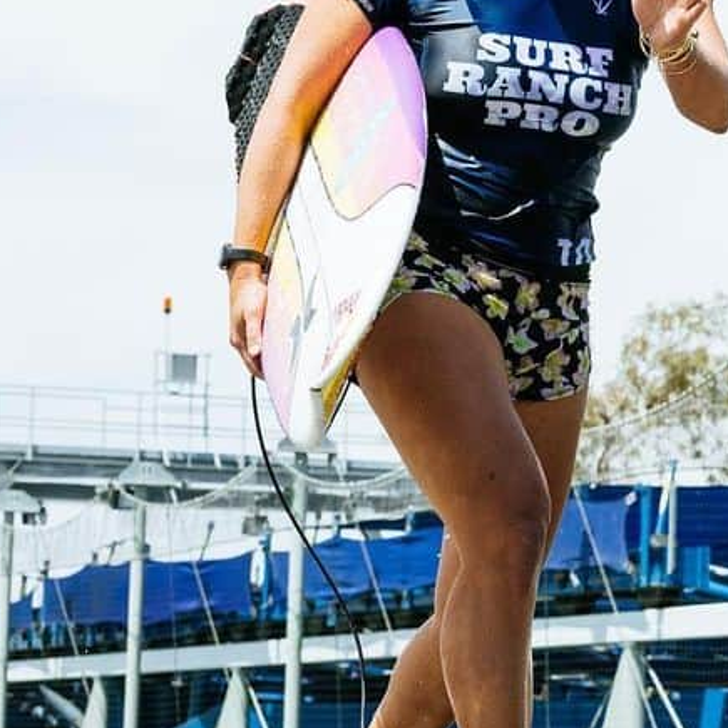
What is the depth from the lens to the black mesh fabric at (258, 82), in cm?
530.9
